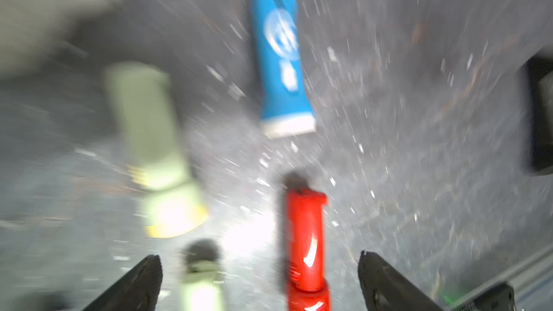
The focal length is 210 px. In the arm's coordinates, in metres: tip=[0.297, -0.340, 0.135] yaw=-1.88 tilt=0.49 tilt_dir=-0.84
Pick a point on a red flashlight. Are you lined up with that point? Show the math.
Red flashlight: at (307, 291)
Going straight down, the gripper lands at: (230, 197)
Error right in the picture ≈ 0.073 m
Error up in the picture ≈ -0.087 m
Picture right, in the arm's axes = (cos(yaw), sin(yaw)) = (cos(-1.88), sin(-1.88)) = (-0.304, -0.953)
Picture up, in the arm's axes = (-sin(yaw), cos(yaw)) = (0.953, -0.304)
Move = error right · picture right + error up · picture up = 0.073 · (-0.304, -0.953) + (-0.087) · (0.953, -0.304) = (-0.105, -0.043) m
New position = tip + move = (0.297, -0.340) + (-0.105, -0.043) = (0.192, -0.383) m
Length of the move = √((-0.105)² + (-0.043)²) = 0.113 m
Lined up (within 0.02 m)? 0.113 ≥ 0.02, so no
